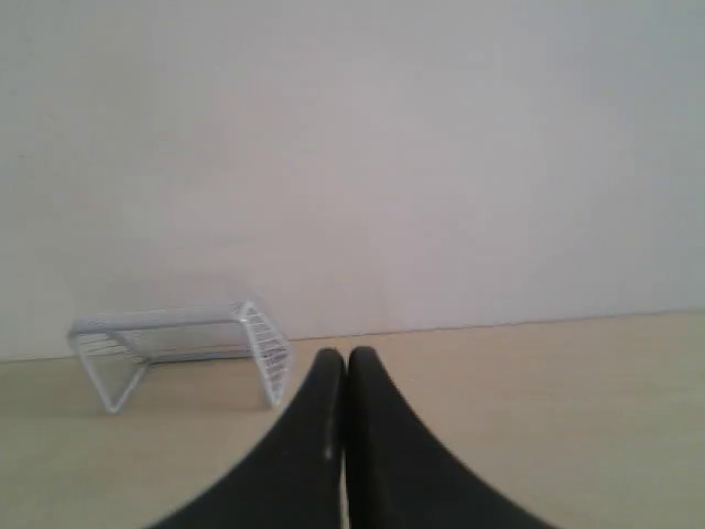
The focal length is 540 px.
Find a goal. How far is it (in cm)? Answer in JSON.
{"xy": [183, 353], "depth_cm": 69.6}
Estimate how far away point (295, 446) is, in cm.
7.8
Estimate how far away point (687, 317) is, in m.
0.620
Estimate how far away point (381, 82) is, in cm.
51.7
